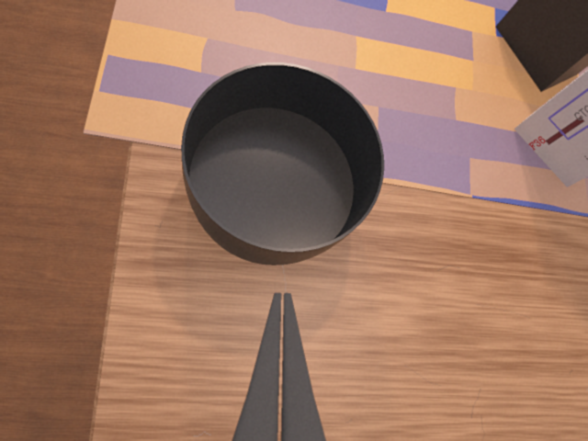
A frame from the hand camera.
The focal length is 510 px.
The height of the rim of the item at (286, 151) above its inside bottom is 42mm.
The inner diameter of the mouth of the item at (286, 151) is 105mm.
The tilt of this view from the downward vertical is 21 deg.
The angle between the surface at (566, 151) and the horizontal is 90 deg.
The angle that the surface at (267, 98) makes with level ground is 83 deg.
